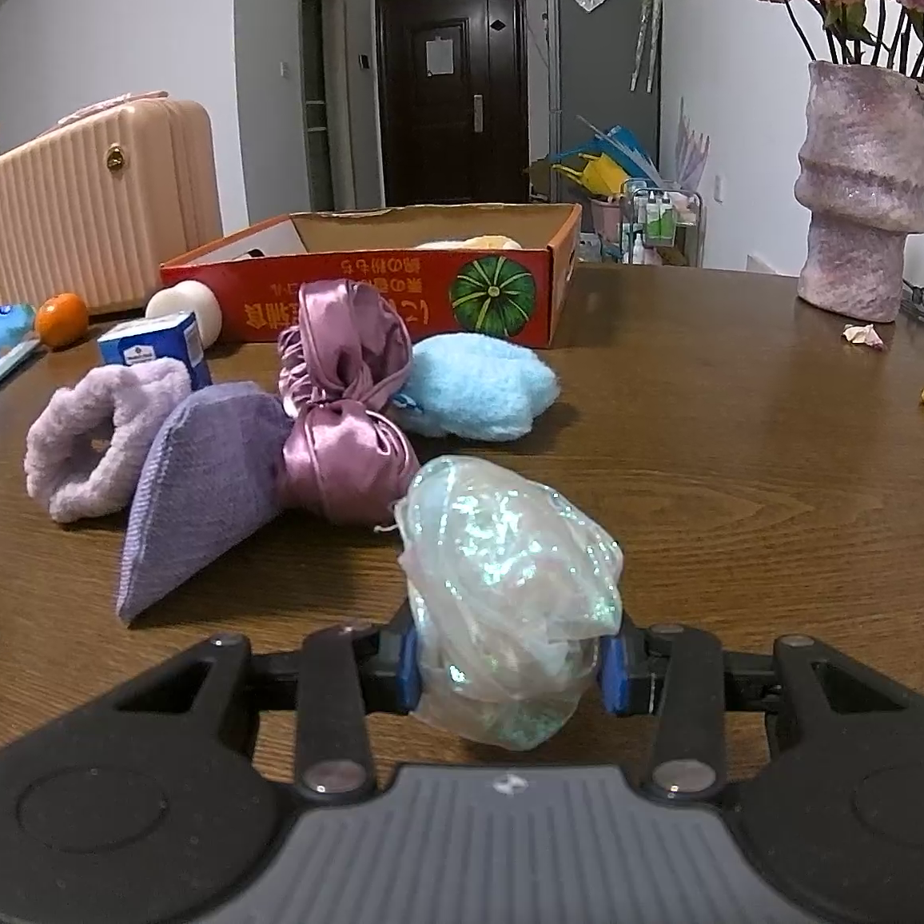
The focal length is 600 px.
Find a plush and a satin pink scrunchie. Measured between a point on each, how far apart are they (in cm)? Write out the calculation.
Plush: pixel (477, 388), depth ≈ 28.4 cm
Satin pink scrunchie: pixel (348, 348), depth ≈ 25.0 cm
Gap in the image plane ≈ 5.6 cm
Depth gap = 28.4 − 25.0 = 3.4 cm
Total distance = √(gap in the image plane² + depth gap²) = √(5.6² + 3.4²) = 6.6 cm
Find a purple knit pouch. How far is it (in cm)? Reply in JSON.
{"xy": [206, 489], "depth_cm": 18.7}
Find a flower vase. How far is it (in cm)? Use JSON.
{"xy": [863, 157], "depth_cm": 40.0}
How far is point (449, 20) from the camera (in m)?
3.701
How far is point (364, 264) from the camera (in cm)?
38.9
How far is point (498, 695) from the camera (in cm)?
10.6
